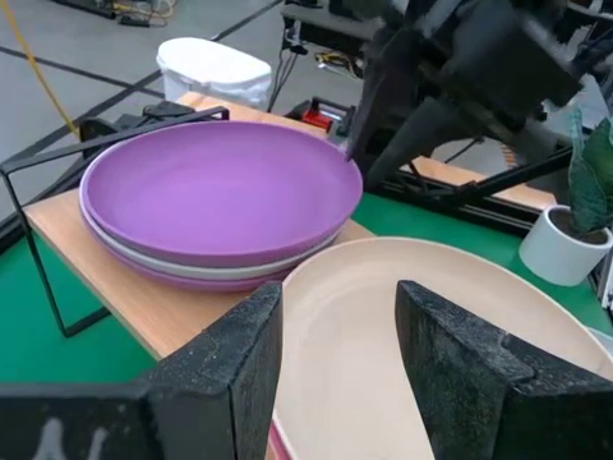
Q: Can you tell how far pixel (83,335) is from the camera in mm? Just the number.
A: 395
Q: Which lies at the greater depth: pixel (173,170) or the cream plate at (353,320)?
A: pixel (173,170)
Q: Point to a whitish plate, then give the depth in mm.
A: (212,272), 241 mm
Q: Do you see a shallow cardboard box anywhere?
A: no
